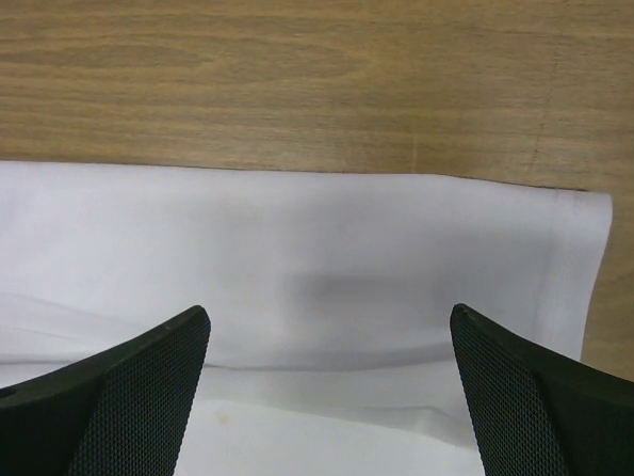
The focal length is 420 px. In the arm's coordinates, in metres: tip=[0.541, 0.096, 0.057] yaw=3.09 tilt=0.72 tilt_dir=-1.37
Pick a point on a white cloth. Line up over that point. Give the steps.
White cloth: at (327, 278)
Spot straight below the gripper: (349, 286)
Gap right in the picture ≈ -0.010 m
Gap up in the picture ≈ 0.003 m
Picture right, in the arm's axes = (cos(yaw), sin(yaw)) = (cos(3.09), sin(3.09)) = (-0.999, 0.052)
Picture up, in the arm's axes = (-sin(yaw), cos(yaw)) = (-0.052, -0.999)
Move = gap right × picture right + gap up × picture up = -0.010 × (-0.999, 0.052) + 0.003 × (-0.052, -0.999) = (0.010, -0.004) m
Goal = tip + move = (0.541, 0.096) + (0.010, -0.004) = (0.551, 0.092) m
Length of the move = √(0.010² + (-0.004)²) = 0.011 m
Lined up before the move (within 0.02 m)? 0.011 < 0.02, so yes
